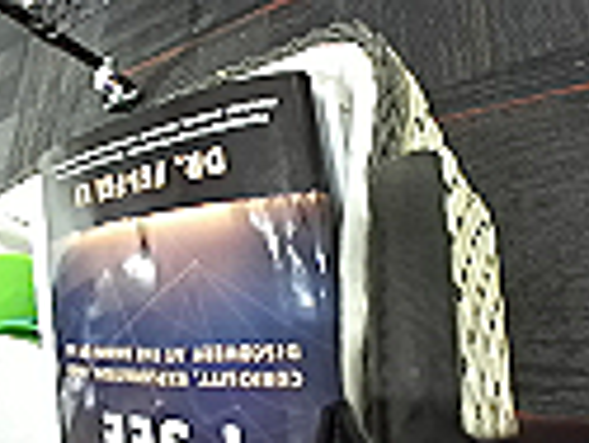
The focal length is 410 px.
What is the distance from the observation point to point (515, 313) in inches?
15.76

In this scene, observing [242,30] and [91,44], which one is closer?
[242,30]

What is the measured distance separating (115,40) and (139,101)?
10.86 inches

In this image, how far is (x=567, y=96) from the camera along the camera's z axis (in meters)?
0.430

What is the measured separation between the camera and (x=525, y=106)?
45.0 cm

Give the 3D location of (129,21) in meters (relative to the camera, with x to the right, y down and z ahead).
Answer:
(-0.397, -0.483, 1.002)

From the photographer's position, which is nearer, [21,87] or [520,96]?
[520,96]

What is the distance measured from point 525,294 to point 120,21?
1.072m

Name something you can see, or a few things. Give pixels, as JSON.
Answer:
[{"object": "dark book", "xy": [190, 294]}]

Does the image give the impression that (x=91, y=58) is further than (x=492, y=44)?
Yes

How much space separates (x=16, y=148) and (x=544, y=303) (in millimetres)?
1297

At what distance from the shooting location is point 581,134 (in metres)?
0.413

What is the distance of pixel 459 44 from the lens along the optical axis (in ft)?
1.689

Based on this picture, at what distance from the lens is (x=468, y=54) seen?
504mm

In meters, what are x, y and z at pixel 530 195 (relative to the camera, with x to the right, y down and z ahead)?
(0.247, -0.027, 0.424)

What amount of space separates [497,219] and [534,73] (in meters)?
0.174

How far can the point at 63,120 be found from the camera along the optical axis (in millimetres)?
1046

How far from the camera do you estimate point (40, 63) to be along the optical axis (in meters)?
1.230
